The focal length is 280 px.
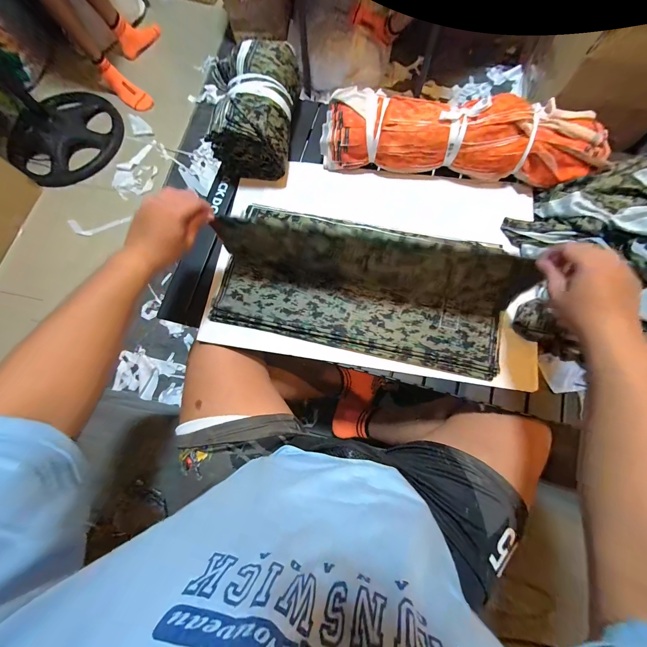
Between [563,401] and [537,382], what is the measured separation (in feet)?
0.156

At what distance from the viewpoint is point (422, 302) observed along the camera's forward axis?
0.537 meters

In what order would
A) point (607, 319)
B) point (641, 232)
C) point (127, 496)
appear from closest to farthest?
1. point (607, 319)
2. point (641, 232)
3. point (127, 496)

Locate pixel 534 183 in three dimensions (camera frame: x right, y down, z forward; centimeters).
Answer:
(42.8, -28.3, 57.3)

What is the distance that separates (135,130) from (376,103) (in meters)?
1.213

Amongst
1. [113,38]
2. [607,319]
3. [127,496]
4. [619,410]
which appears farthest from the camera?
[113,38]

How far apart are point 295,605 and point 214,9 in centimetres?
218.2

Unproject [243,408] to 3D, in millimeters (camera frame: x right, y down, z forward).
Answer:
(-142, 152, 503)

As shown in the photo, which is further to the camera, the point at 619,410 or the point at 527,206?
the point at 527,206

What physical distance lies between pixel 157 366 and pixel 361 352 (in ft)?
2.651

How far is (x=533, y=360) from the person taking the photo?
0.505 meters

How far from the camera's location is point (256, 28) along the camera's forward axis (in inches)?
49.90

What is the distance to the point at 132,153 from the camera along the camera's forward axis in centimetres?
127.0

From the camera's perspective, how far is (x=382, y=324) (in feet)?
1.716

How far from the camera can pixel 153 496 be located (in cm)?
51.7

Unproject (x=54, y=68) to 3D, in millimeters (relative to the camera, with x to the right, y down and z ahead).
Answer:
(-1312, -1245, 1379)

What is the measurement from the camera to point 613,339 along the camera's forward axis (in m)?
0.308

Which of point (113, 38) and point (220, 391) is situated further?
point (113, 38)

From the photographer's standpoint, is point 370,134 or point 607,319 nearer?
point 607,319

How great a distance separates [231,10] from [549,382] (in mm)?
1810

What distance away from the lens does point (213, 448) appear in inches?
17.85

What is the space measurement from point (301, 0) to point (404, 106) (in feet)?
3.670

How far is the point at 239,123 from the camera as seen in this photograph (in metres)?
0.510
